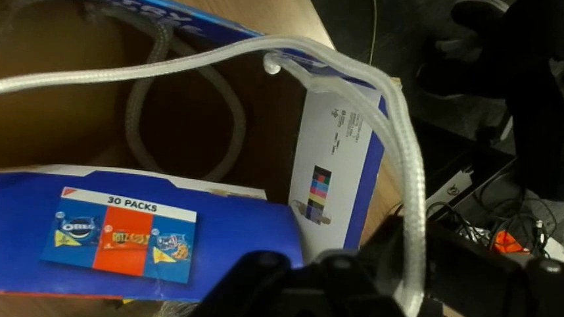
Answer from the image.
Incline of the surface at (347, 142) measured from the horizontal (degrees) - 63°
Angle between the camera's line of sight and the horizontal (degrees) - 61°
